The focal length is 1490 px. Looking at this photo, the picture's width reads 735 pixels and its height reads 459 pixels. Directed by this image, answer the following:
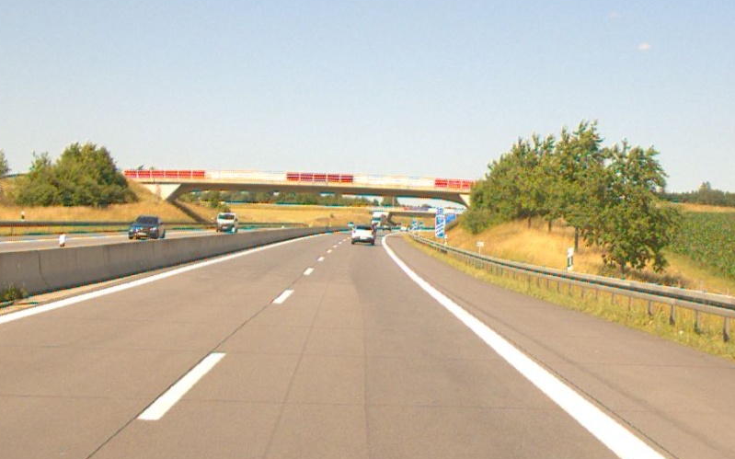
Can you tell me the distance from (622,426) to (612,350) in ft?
25.3

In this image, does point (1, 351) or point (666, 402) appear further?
point (1, 351)

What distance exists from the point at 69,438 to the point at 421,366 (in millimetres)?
6738

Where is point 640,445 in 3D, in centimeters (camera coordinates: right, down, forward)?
(196, 148, 1064)

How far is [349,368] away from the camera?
53.2 ft

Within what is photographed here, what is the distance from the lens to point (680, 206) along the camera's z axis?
7486 centimetres

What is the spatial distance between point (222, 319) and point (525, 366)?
304 inches

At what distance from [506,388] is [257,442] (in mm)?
4527

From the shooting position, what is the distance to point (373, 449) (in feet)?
33.8

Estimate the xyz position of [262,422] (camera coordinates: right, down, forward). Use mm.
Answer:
(-820, 1440, 11632)

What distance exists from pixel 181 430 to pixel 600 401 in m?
4.30

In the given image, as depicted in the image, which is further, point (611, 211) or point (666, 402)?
point (611, 211)

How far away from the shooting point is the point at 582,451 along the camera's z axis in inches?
413

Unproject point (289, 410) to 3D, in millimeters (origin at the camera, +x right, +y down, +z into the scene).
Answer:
(-654, 1447, 12490)

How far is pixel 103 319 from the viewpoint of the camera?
2256 centimetres

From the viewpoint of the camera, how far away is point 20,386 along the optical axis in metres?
13.6

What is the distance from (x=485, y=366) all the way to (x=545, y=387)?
7.75ft

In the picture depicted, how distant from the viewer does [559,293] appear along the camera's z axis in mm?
36364

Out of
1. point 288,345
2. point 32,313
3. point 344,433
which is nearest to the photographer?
point 344,433

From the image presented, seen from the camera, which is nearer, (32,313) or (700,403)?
(700,403)

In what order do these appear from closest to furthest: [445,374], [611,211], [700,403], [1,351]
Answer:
[700,403], [445,374], [1,351], [611,211]

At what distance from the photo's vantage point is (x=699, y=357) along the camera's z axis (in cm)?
1928

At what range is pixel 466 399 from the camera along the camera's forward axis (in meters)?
13.6
